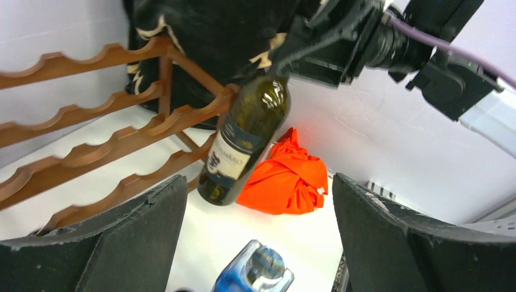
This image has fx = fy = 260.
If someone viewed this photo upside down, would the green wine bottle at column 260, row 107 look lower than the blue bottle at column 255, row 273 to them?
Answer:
Yes.
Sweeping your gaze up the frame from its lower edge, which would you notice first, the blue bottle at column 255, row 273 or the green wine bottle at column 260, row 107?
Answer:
The blue bottle.
